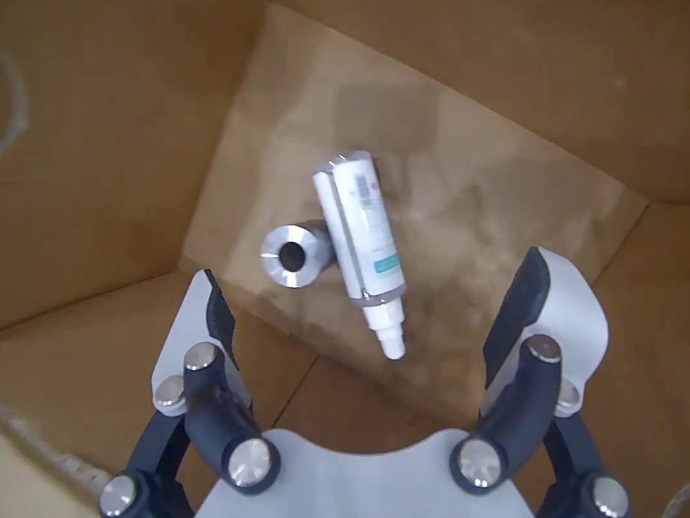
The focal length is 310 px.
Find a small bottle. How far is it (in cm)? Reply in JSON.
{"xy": [348, 188], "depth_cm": 19.1}
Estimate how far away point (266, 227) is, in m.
0.25
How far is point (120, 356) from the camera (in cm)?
17.2
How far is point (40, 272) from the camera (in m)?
0.16
